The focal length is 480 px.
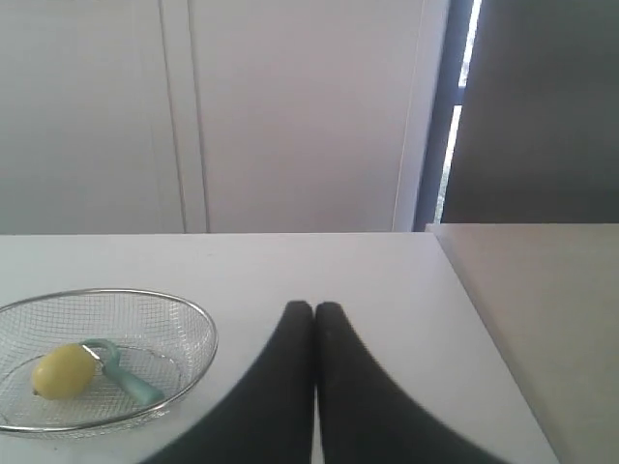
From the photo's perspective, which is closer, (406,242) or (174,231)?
(406,242)

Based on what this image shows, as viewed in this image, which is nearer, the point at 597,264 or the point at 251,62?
the point at 597,264

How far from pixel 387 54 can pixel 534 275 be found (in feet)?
2.157

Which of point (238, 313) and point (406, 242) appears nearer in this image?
point (238, 313)

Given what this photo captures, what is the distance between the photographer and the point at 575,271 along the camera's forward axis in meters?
0.826

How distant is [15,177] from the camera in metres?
1.288

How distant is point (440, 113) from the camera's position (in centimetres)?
127.5

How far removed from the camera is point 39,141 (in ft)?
4.087

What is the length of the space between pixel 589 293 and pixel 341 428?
32.92 inches

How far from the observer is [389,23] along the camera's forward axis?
116.1 cm

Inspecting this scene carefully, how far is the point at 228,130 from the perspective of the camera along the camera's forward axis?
4.137ft

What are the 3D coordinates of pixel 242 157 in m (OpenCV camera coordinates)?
(-0.180, -0.152, 1.299)

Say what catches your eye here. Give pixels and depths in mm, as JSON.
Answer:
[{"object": "pale panelled wall", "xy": [290, 116], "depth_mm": 1254}]

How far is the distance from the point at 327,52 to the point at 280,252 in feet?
1.910

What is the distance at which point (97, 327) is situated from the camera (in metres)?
0.638

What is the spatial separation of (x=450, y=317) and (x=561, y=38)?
0.769m

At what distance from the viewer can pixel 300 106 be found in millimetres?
1244

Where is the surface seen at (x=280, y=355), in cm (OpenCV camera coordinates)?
(-0.5, 2.7, 9.0)
